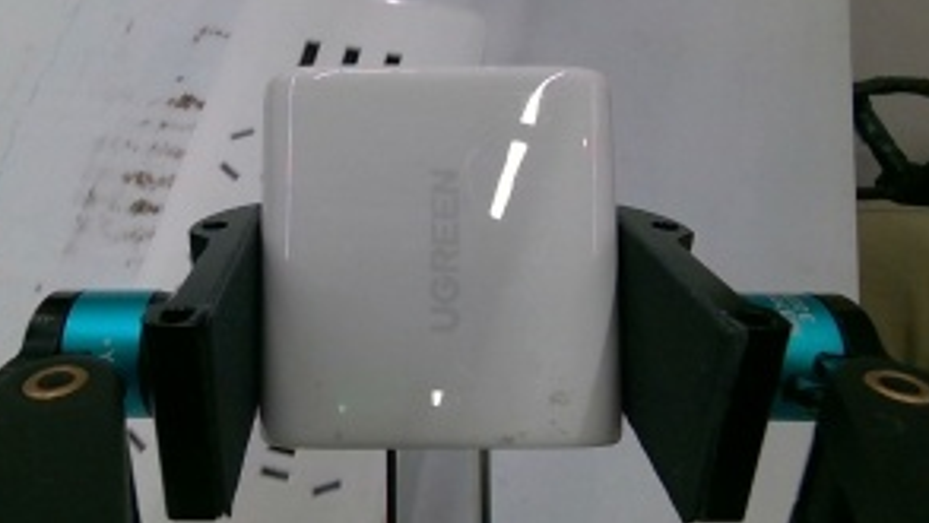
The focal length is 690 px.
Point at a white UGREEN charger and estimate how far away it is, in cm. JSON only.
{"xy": [442, 242], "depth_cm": 7.8}
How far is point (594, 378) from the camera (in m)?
0.079
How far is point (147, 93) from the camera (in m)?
0.263
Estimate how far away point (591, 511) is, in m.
0.199
